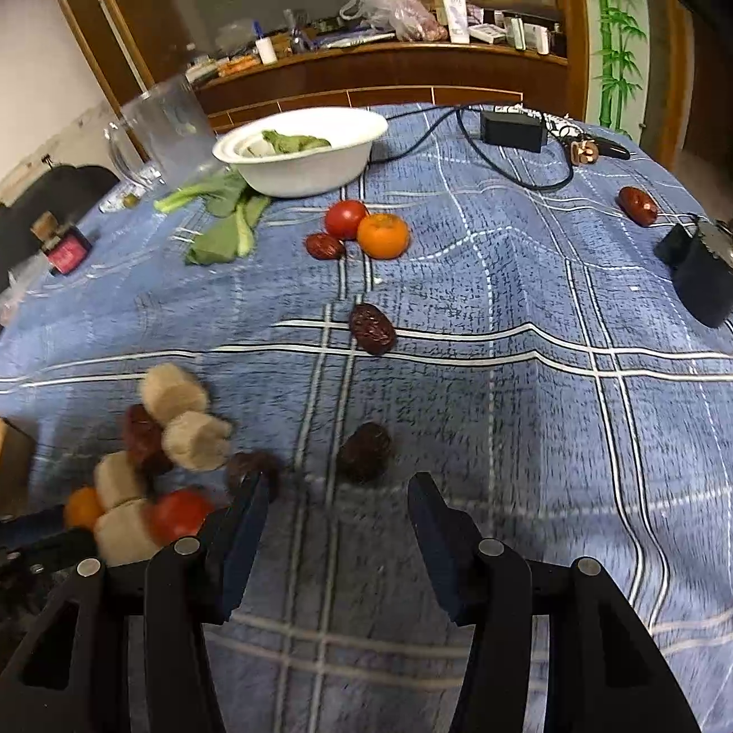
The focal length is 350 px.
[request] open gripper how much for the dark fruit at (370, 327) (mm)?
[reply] Looks like 19 mm.
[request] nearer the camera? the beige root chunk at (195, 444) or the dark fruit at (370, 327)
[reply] The beige root chunk, I think.
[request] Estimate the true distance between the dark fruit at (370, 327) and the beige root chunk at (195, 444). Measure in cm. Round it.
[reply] The distance is about 10 cm.
